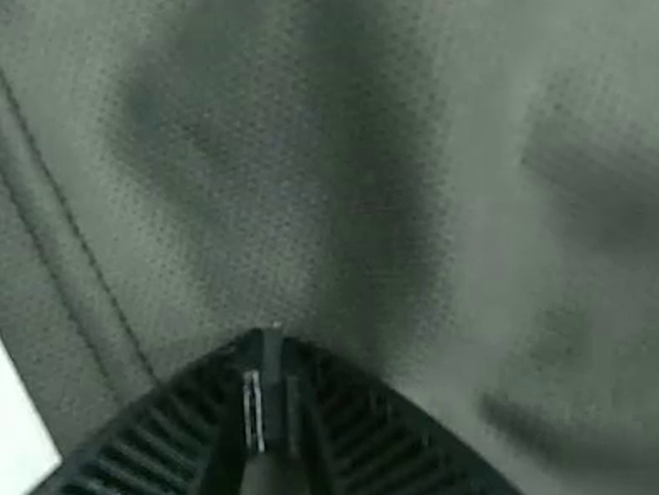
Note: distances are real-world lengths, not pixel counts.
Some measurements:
[request] Please estimate how far point <601, 206> lies from point <526, 278>.
[reply] Approximately 1.7 centimeters.
[request] Please estimate how far point <134, 280> lies from point <398, 457>.
[reply] Approximately 5.4 centimeters.
[request] Please estimate how far point <589, 380> lies from point <619, 430>.
[reply] Approximately 1.1 centimeters.
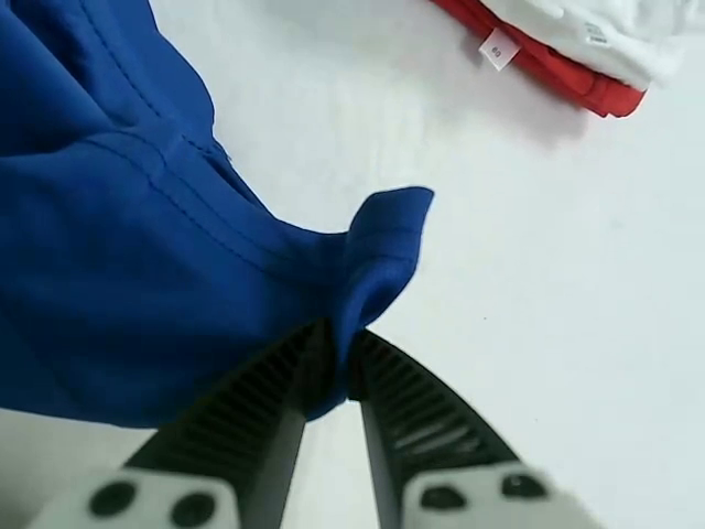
[request] Please estimate how far point <440, 169> lies from point <179, 204>.
[reply] Approximately 11.8 centimeters.
[request] Please estimate how far point <409, 77> lies from point <376, 376>.
[reply] Approximately 15.3 centimeters.
[request] Please estimate how far point <687, 62> lies from point <206, 93>.
[reply] Approximately 27.6 centimeters.
